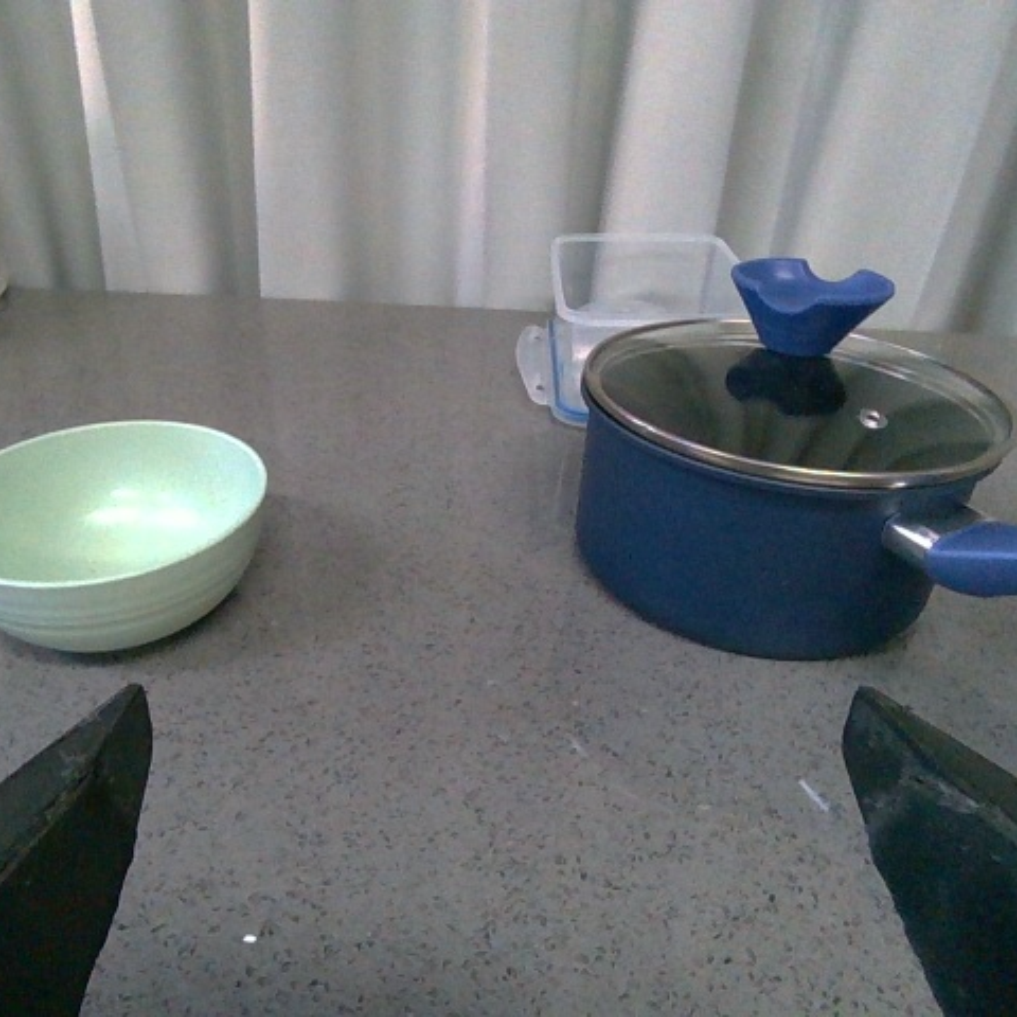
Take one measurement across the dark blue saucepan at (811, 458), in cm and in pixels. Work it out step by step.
Real span ≈ 17.0 cm
Opposite edges: (759, 261), (863, 652)
Apparent span = √((863 − 759)² + (652 − 261)²) = 405 px
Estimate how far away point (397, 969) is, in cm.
23.5
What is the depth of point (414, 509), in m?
0.455
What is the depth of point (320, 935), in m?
0.244
